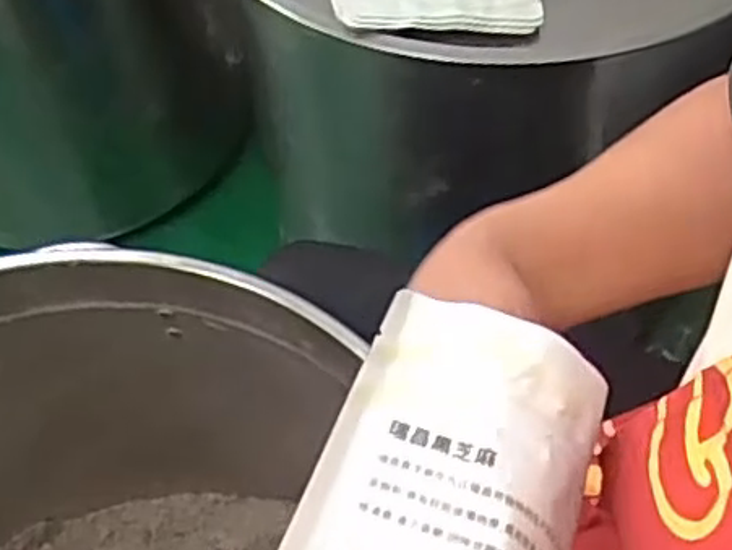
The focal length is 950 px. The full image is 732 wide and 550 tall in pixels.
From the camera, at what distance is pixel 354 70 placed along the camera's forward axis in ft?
2.25

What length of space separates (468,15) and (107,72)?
546 mm

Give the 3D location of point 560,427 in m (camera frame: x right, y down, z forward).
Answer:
(0.060, 0.046, 0.293)

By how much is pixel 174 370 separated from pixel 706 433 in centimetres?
53.4

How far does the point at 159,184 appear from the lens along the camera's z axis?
1.21 meters

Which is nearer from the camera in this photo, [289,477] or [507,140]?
[507,140]

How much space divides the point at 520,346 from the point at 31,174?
3.061ft

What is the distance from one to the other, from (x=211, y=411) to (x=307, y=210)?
220 millimetres

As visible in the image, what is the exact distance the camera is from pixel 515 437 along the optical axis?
0.926 feet

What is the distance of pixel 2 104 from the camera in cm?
103.5

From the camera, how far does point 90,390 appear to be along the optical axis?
2.401 feet

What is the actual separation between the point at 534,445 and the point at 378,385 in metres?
0.05

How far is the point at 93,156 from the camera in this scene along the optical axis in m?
1.14

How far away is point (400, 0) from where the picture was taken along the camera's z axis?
0.68 metres

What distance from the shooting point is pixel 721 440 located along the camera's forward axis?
0.25 m

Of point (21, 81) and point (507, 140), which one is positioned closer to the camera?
point (507, 140)

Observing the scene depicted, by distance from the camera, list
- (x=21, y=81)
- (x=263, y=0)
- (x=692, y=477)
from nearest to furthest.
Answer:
(x=692, y=477) < (x=263, y=0) < (x=21, y=81)

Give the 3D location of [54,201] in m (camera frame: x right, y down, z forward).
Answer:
(-0.373, -0.088, 1.146)

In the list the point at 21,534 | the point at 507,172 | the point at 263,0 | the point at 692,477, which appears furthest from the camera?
the point at 21,534

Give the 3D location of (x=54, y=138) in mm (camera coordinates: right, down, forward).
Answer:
(-358, -158, 1097)

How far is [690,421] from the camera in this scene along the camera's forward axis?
0.27 metres

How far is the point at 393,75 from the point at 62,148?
1.907 ft

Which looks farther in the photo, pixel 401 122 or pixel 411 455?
pixel 401 122
